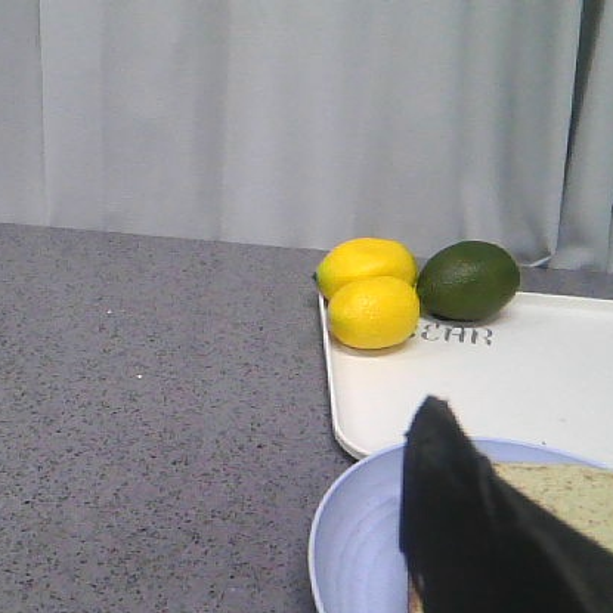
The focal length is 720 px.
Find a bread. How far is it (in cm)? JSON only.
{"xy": [601, 510], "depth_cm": 34.3}
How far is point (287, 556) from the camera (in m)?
0.379
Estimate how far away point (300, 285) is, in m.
0.678
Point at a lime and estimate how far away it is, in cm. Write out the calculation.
Location: (471, 279)
Edges: (468, 241), (468, 322)
Apparent span = 322 - 241 = 81 px
Actual span ~ 6.8 cm
Distance from the camera = focal length * actual span / apparent span = 720 * 6.8 / 81 = 60.4 cm
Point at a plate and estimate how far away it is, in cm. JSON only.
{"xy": [367, 547], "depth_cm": 37.8}
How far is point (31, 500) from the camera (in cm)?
40.6
